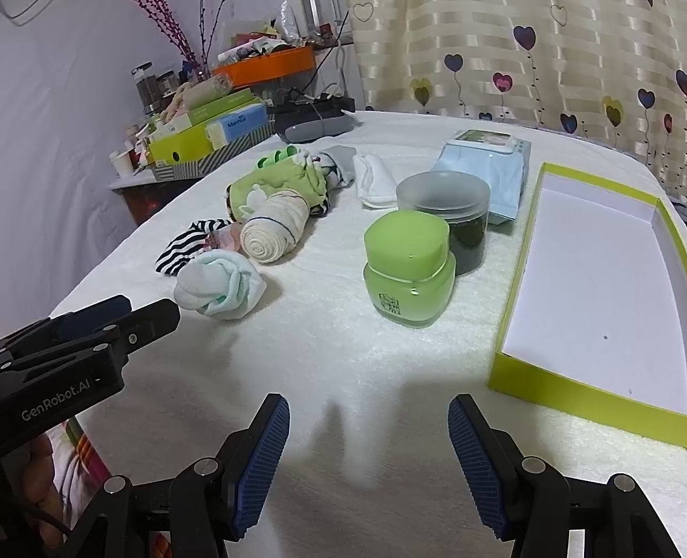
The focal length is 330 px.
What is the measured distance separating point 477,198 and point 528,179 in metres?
0.191

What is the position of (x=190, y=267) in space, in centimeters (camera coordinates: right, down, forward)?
(-10.8, -1.0, 21.6)

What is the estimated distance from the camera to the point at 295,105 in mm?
563

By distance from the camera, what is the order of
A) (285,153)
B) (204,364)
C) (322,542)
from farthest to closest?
(285,153) → (204,364) → (322,542)

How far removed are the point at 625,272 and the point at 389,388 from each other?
22.5 cm

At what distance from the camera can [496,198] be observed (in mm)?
248

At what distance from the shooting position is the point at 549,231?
25.9 cm

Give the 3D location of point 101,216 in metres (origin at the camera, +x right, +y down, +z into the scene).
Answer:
(-0.903, -0.263, 0.978)

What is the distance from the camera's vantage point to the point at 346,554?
0.112 m

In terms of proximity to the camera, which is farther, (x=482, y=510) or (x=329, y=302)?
(x=329, y=302)

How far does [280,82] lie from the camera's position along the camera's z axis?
2.691 feet

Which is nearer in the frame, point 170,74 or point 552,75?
point 552,75

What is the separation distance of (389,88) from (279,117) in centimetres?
29.7

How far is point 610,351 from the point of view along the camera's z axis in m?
0.157

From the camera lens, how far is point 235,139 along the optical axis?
0.651 meters

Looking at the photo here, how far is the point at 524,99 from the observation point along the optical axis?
625 mm

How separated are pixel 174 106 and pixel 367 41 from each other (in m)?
0.697
